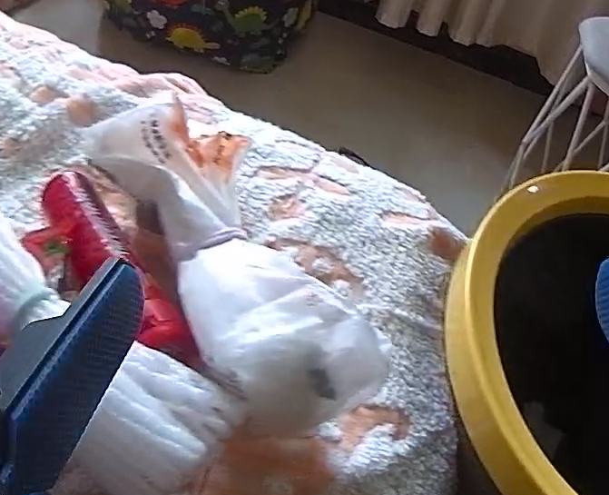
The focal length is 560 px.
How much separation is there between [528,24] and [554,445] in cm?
113.9

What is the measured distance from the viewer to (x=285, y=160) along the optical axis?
0.314m

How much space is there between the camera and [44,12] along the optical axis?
120.3 centimetres

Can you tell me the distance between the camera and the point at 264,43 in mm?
1154

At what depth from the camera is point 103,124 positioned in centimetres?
23.4

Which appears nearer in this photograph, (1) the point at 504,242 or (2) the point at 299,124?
(1) the point at 504,242

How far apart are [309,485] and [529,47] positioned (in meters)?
1.326

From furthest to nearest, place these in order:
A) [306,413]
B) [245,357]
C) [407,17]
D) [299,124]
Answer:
[407,17]
[299,124]
[306,413]
[245,357]

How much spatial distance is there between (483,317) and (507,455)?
66 mm

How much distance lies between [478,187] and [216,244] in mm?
1005

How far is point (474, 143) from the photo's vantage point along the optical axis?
1.217 m

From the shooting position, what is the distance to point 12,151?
264mm

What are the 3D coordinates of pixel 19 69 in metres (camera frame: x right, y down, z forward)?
(-0.177, -0.098, 0.298)

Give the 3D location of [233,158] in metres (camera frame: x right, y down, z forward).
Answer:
(-0.033, -0.041, 0.258)

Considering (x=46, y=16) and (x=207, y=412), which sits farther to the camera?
(x=46, y=16)

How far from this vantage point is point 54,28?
1.171 m

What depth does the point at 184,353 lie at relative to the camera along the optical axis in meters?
0.198
